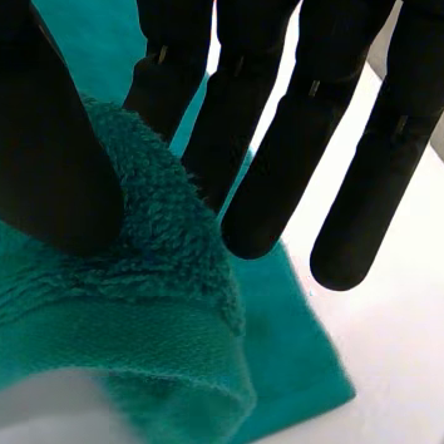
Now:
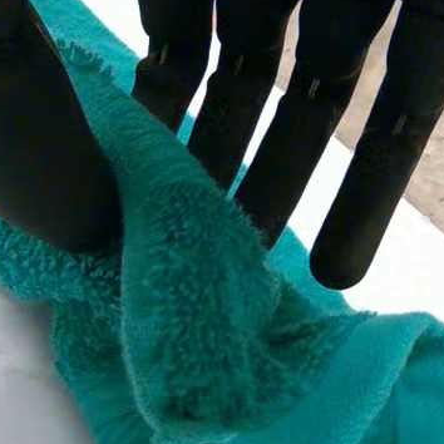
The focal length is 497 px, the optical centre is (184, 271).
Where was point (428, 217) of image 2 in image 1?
[443, 159]
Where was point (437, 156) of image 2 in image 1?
out of view
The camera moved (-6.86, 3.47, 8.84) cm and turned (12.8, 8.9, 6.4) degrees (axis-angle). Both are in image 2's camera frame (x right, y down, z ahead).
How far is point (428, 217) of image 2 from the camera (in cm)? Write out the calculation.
Same point in image 1: (443, 159)
Lens distortion: small
Without the rotation = (443, 159) rotated by (-12.8, -8.9, -6.4) degrees = (339, 254)
Disparity in x = 339 − 428 = -89 px
Pixels from centre = 339 − 184 = 155 px
Depth = (focal length × move right − pixels from centre × move ahead) ÷ disparity = (497 × (-6.86) − 155 × 8.84) ÷ (-89) = (-3409.42 − 1370.2) ÷ (-89) = -4779.62 ÷ (-89) = 53.7 cm
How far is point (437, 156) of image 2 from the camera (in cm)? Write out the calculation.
Same point in image 1: out of view, so can't triangulate
Estimated depth ≈ 52.9 cm
